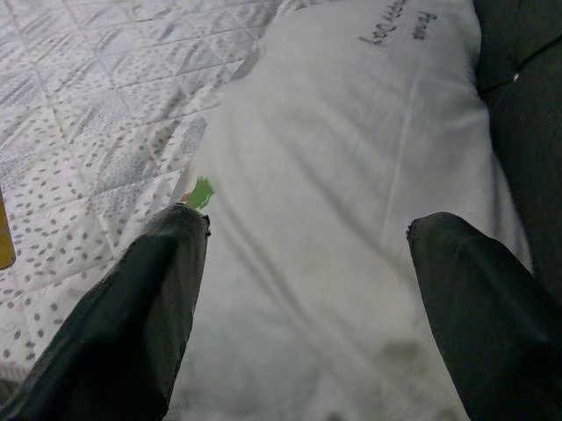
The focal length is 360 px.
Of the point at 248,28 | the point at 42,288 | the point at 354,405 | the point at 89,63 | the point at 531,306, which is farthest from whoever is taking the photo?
the point at 248,28

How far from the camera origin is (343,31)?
0.40 metres

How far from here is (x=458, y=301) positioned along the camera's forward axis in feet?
0.25

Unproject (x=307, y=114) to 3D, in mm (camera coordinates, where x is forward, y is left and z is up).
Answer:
(318, -25, 84)

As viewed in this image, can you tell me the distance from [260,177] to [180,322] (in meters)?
0.22

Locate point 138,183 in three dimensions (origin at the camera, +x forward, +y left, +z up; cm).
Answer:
(47.5, 18.6, 3.4)

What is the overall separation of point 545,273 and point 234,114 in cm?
29.0

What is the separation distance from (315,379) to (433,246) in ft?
0.54

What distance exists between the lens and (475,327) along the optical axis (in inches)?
2.84

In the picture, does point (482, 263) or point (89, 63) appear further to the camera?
point (89, 63)

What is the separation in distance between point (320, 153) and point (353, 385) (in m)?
0.17

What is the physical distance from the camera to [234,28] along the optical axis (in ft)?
2.34

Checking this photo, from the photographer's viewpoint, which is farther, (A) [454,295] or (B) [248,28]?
(B) [248,28]

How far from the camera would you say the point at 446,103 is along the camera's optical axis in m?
0.33

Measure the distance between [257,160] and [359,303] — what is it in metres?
0.14

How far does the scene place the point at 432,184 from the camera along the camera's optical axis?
10.70 inches

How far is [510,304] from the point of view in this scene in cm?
6.3

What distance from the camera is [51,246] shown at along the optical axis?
409 millimetres

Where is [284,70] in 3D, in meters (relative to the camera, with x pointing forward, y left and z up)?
(0.374, -0.006, 0.145)

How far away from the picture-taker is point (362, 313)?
0.22m

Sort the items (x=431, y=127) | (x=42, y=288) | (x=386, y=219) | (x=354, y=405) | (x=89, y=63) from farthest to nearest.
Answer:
(x=89, y=63) > (x=42, y=288) > (x=431, y=127) > (x=386, y=219) > (x=354, y=405)

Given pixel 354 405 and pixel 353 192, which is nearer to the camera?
pixel 354 405

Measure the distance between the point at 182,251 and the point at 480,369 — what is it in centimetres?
6.5
